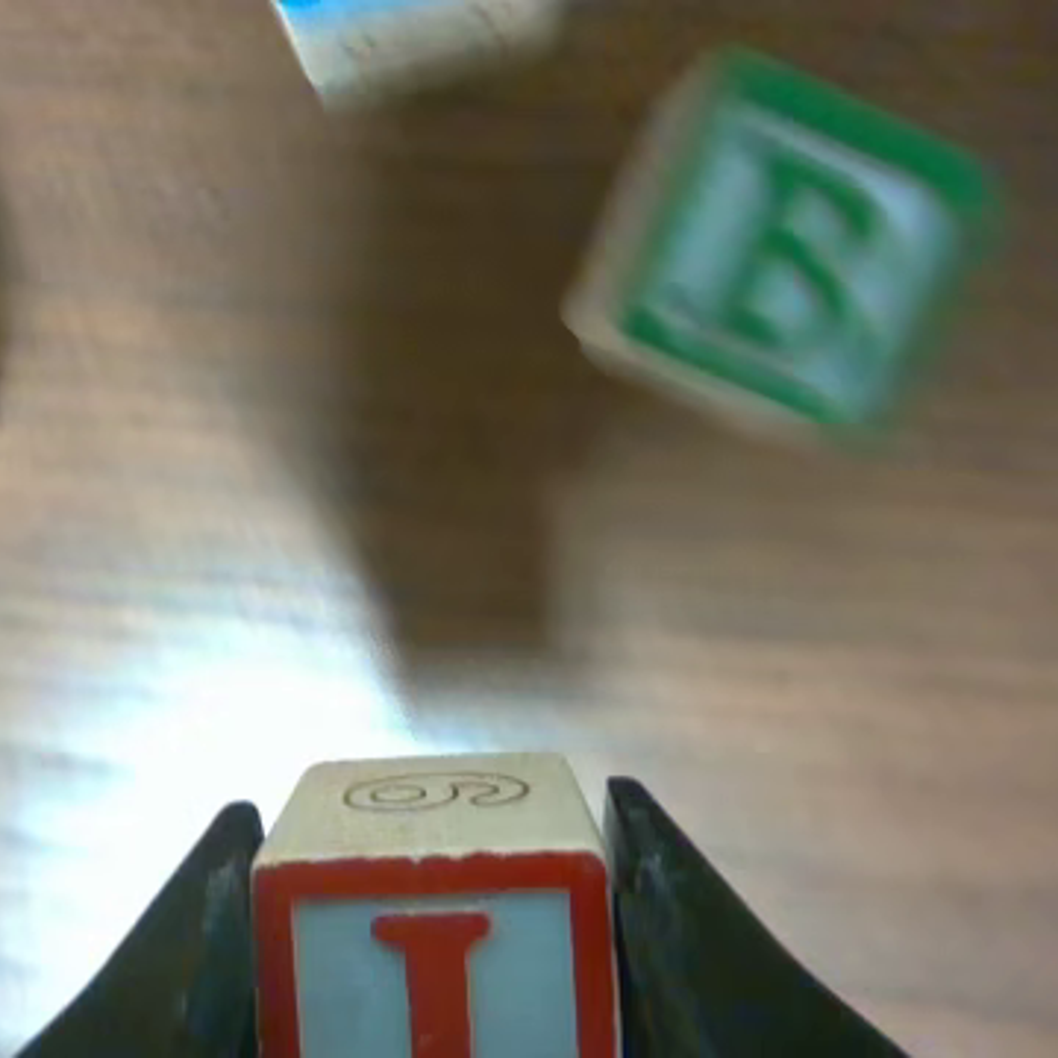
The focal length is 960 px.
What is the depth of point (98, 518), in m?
0.14
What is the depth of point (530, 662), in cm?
13.7
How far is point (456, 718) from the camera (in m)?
0.14
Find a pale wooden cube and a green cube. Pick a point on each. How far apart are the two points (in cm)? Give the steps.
Pale wooden cube: pixel (374, 45), depth ≈ 11.0 cm
Green cube: pixel (792, 239), depth ≈ 9.6 cm
Gap in the image plane ≈ 5.0 cm
Depth gap = 11.0 - 9.6 = 1.4 cm
Straight-line distance = √(gap in the image plane² + depth gap²) = √(5.0² + 1.4²) = 5.2 cm
